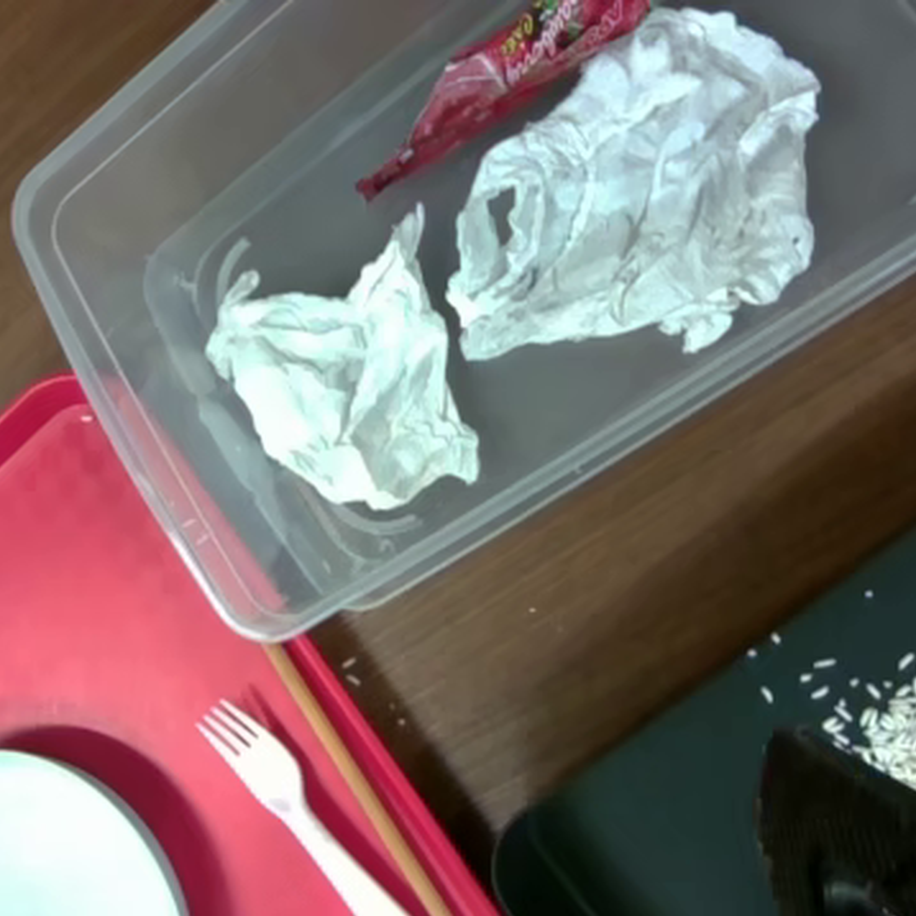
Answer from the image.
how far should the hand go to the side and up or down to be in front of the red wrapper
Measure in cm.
5.2 centimeters to the right, 7.3 centimeters up
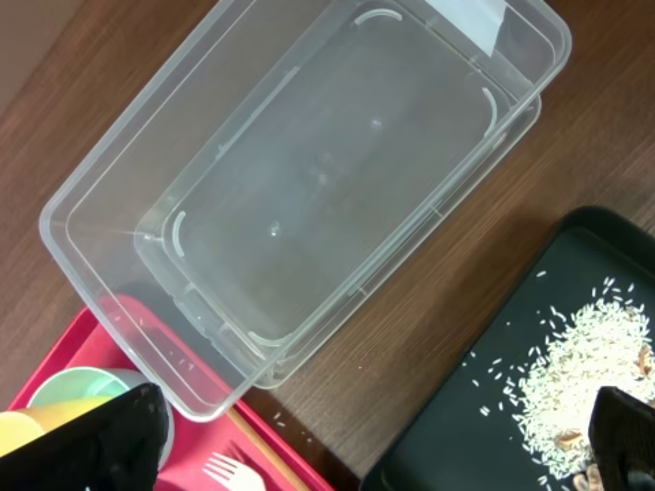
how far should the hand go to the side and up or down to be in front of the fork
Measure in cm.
12.6 centimeters to the left, 24.6 centimeters down
